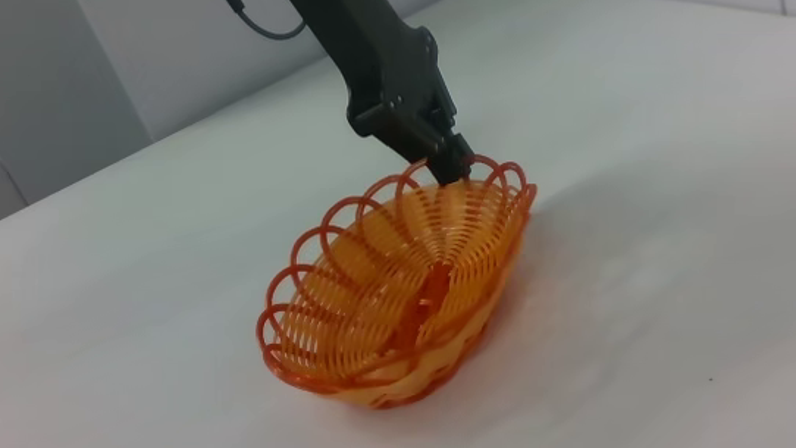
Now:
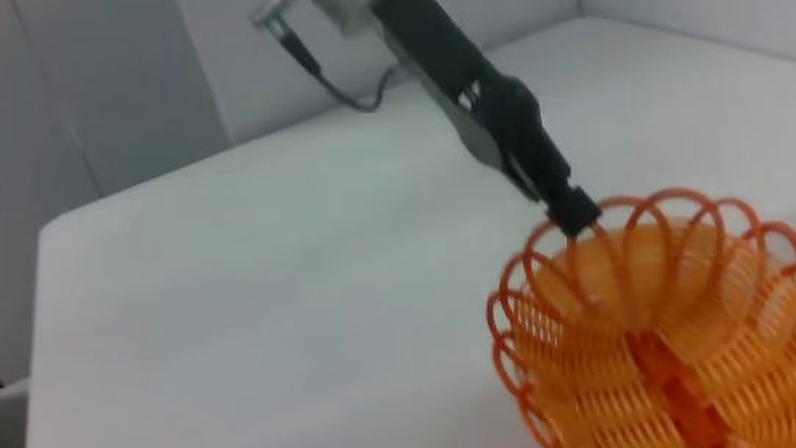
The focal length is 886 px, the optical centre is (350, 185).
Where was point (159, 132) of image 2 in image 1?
[77, 136]
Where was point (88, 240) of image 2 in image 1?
[9, 252]
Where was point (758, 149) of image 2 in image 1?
[659, 91]
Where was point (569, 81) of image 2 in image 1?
[477, 44]
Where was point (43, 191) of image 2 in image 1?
out of view
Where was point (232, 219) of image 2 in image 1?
[155, 215]
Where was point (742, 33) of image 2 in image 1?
out of view
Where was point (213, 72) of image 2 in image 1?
[122, 69]
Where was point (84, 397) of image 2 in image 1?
[14, 412]
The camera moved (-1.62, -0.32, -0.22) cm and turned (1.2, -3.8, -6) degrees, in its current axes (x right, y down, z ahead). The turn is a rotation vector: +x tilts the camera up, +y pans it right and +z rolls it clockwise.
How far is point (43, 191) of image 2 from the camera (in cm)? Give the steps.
Same point in image 1: out of view, so can't triangulate
Estimated depth ≈ 127.8 cm
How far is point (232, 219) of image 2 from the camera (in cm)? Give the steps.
Same point in image 1: (155, 215)
Lens distortion: small
With the camera's turn undone = (155, 215) rotated by (-1.2, 3.8, 6) degrees = (213, 216)
Disparity in x = 213 - 232 = -19 px
Pixels from centre = 213 - 350 = -137 px
Depth = (focal length · move right - pixels from centre · move ahead) / disparity = (886 · (-1.62) - (-137) · (-0.22)) / (-19) = (-1435.32 - 30.14) / (-19) = -1465.46 / (-19) = 77.1 cm
